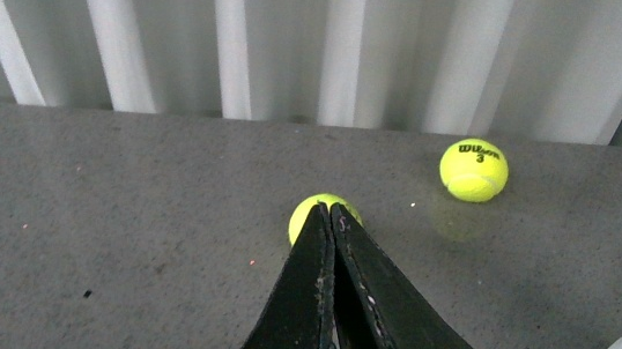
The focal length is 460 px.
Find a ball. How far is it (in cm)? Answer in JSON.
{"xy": [474, 166], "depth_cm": 47.9}
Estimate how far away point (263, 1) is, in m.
0.528
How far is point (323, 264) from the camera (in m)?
0.078
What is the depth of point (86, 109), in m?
0.641
